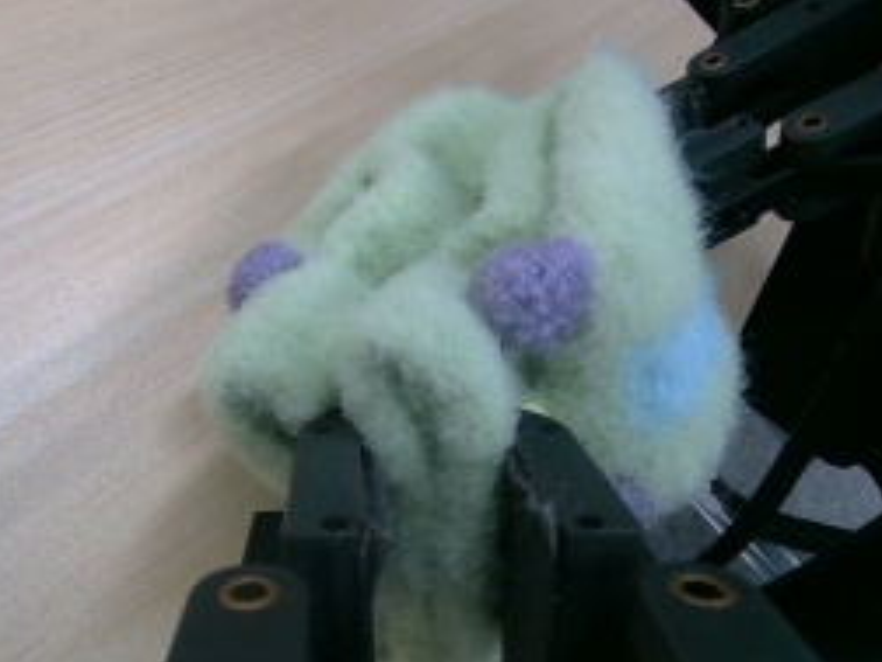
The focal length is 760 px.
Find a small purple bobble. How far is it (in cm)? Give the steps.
Pixel: (533, 281)
Edge pixels: (474, 295), (589, 295)
Span in the image = 589 - 474 = 115 px
Real span ≈ 1.4 cm
Depth = focal length × real span / span in the image = 760 × 1.4 / 115 = 9.3 cm
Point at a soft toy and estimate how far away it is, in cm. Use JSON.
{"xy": [484, 285], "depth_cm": 9.0}
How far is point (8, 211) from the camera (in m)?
0.138
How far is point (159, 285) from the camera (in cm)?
14.8
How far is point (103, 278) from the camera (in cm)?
14.2
